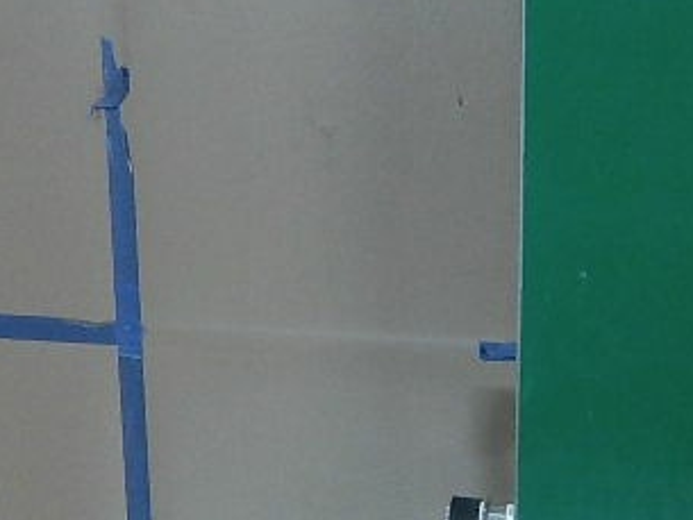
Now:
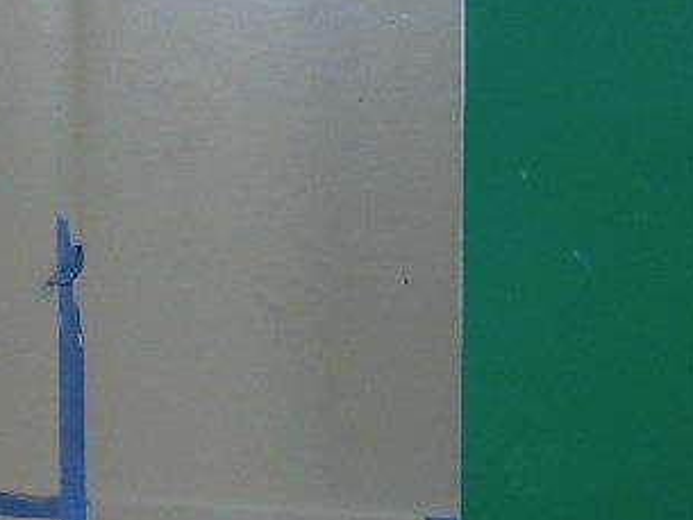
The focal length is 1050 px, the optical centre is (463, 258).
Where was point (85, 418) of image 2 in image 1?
[137, 245]
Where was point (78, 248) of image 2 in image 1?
[124, 71]
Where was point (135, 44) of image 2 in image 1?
out of view
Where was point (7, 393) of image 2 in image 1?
[59, 220]
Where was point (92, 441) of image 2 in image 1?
[144, 267]
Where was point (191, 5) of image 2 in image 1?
out of view
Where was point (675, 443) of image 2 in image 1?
out of view
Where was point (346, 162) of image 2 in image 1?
out of view
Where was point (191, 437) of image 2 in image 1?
[244, 262]
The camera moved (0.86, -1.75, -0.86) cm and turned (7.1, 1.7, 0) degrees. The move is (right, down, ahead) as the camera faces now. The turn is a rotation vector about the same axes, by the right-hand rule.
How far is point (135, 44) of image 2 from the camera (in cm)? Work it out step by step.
Match in image 1: out of view, so can't triangulate
Depth ≈ 38.8 cm
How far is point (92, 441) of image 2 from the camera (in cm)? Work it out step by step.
Match in image 1: (144, 267)
Lens distortion: small
Corrected for the turn = (144, 267) rotated by (-7.1, -1.7, 0) degrees = (107, 399)
Parallax in y = 399 − 441 = -42 px
Pixels from centre = 399 − 258 = 141 px
Depth = (focal length × move down − pixels from centre × move ahead) ÷ parallax = (1050 × (-1.75) − 141 × (-0.86)) ÷ (-42) = (-1837.5 − (-121.26)) ÷ (-42) = -1716.24 ÷ (-42) = 40.9 cm
